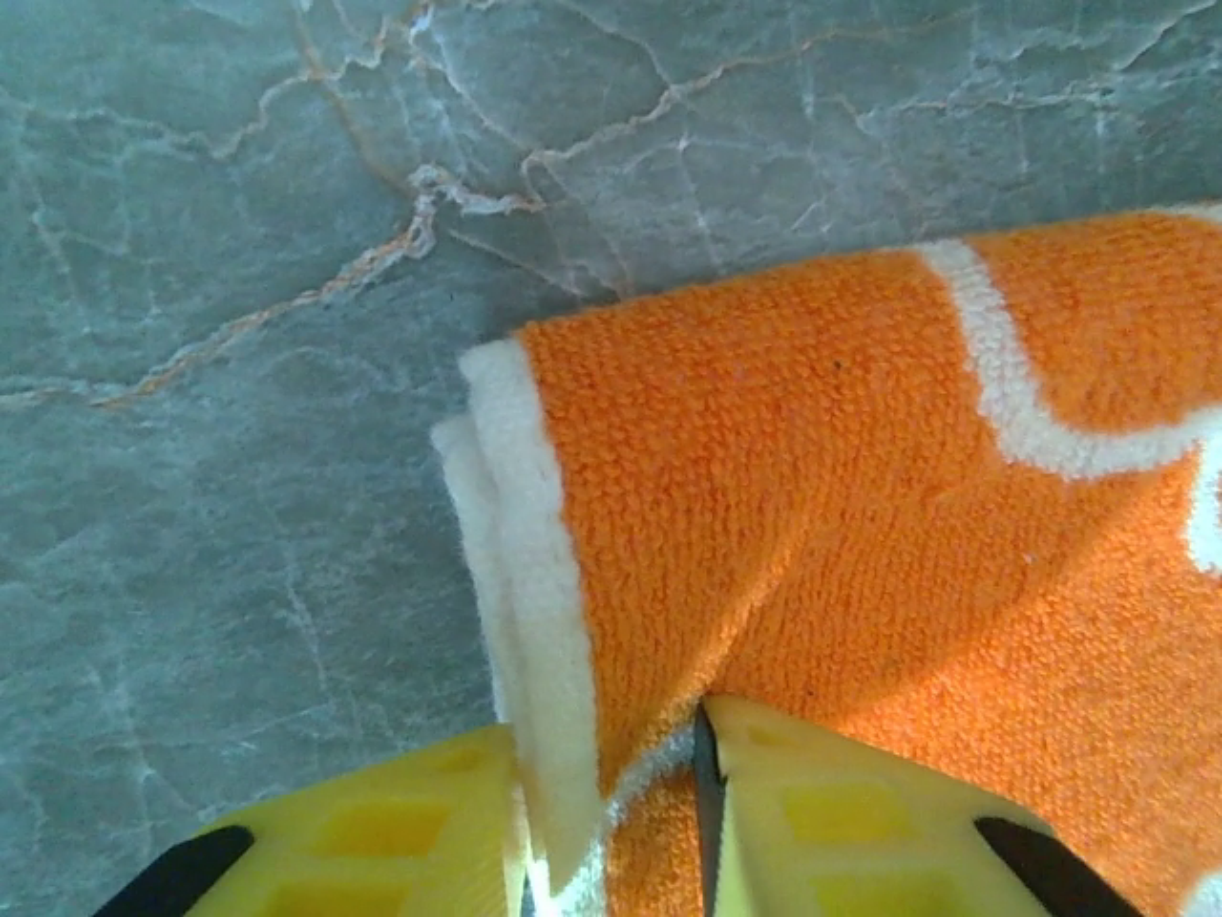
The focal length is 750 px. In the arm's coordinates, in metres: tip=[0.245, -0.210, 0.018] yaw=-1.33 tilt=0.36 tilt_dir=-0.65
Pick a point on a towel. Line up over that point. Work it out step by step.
Towel: at (888, 495)
Spot straight below the gripper: (611, 738)
Gap right in the picture ≈ 0.033 m
Gap up in the picture ≈ 0.030 m
Picture right, in the arm's axes = (cos(yaw), sin(yaw)) = (cos(-1.33), sin(-1.33)) = (0.238, -0.971)
Picture up, in the arm's axes = (-sin(yaw), cos(yaw)) = (0.971, 0.238)
Move = gap right × picture right + gap up × picture up = 0.033 × (0.238, -0.971) + 0.030 × (0.971, 0.238) = (0.037, -0.025) m
New position = tip + move = (0.245, -0.210) + (0.037, -0.025) = (0.282, -0.235) m
Distance to move = √(0.037² + (-0.025)²) = 0.045 m
Already lined up (within 0.02 m)? 0.045 ≥ 0.02, so no
